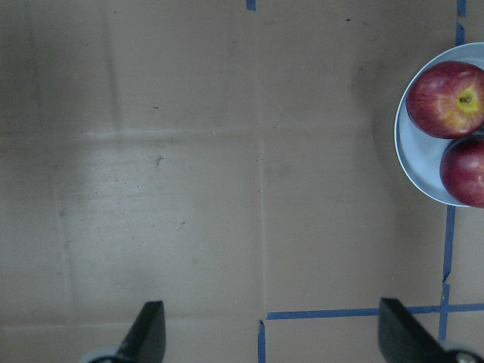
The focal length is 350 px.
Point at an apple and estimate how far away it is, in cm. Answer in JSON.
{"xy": [446, 96], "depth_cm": 33.9}
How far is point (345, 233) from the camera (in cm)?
43.2
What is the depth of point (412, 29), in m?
0.393
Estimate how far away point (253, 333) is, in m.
0.453
